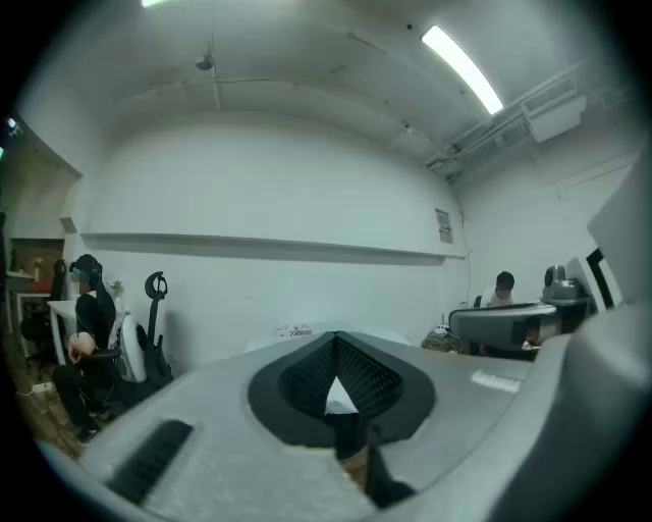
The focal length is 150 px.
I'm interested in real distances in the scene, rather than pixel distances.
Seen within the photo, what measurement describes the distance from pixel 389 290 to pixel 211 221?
1952 millimetres

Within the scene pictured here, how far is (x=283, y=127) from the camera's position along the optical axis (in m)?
1.418

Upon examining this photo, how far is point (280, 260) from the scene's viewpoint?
1.390 m

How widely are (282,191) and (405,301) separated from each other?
1899 millimetres

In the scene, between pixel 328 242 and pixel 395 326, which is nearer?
pixel 328 242

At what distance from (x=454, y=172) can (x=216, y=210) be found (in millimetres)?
3726

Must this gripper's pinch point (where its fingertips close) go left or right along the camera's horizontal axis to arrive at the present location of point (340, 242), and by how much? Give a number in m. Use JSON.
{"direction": "right", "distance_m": 0.105}

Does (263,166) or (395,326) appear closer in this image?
(263,166)

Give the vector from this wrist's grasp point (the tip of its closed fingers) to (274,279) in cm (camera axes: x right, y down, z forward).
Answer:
(-50.1, 13.3, 123.8)

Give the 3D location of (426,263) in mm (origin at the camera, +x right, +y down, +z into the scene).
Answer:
(1432, 61, 2044)

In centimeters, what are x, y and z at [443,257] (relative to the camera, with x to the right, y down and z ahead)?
(182.1, -3.1, 211.5)

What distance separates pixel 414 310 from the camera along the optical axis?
72.77 inches

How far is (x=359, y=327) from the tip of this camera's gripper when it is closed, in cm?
124.2

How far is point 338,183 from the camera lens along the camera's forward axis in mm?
1538

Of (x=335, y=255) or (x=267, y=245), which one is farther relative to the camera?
(x=335, y=255)

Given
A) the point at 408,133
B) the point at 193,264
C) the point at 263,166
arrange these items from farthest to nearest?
the point at 408,133 > the point at 263,166 > the point at 193,264

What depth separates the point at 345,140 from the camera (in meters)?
1.680

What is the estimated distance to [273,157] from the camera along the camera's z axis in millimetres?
1335

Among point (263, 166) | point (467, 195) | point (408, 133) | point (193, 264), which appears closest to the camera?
point (193, 264)

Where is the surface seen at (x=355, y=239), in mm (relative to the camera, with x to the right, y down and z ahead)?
(259, -201, 1499)

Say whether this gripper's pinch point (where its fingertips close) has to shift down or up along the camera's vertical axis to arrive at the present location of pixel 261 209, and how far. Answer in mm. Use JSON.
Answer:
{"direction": "up", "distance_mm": 486}

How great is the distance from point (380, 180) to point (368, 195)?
338 millimetres

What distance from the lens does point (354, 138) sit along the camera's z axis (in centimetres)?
173.5

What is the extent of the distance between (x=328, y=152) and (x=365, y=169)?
48.6 centimetres

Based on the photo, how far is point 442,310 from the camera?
2066 millimetres

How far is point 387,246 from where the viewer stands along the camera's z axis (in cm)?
162.9

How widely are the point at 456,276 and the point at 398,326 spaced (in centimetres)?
152.8
